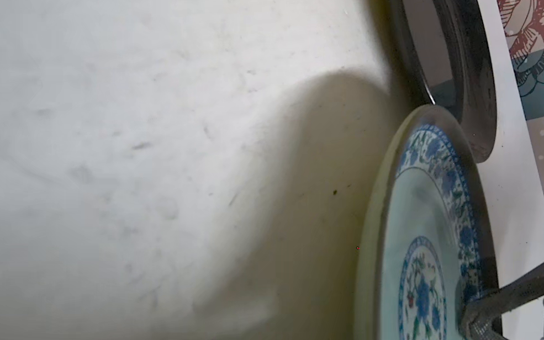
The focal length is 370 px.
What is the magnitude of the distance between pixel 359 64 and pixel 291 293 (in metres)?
0.087

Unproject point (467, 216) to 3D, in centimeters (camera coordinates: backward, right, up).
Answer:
(-17.8, 10.2, -2.3)

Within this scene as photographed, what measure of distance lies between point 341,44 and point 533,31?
0.457 metres

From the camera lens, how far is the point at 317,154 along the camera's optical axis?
0.117 metres

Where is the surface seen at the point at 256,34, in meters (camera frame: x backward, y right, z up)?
(-0.106, -0.003, 0.035)

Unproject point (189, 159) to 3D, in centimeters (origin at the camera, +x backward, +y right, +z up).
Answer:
(-8.7, -1.7, 0.2)

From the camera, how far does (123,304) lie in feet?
0.247

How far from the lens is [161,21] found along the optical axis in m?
0.087

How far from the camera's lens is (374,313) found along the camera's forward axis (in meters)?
0.085

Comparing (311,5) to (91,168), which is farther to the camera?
(311,5)

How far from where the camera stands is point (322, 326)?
10.9cm

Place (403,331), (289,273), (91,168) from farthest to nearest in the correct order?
(403,331)
(289,273)
(91,168)

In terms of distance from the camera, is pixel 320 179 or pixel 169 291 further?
pixel 320 179

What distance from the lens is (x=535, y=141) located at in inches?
18.53

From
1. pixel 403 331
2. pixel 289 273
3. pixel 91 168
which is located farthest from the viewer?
pixel 403 331

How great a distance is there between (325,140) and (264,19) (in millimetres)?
39

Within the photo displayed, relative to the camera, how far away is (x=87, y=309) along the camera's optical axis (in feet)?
0.235

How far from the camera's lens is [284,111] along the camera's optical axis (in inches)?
4.30

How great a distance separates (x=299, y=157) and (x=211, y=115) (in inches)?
1.20

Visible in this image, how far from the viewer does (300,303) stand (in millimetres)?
105

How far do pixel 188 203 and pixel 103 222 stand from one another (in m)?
0.016

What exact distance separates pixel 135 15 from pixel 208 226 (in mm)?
43

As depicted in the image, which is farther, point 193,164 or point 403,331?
point 403,331
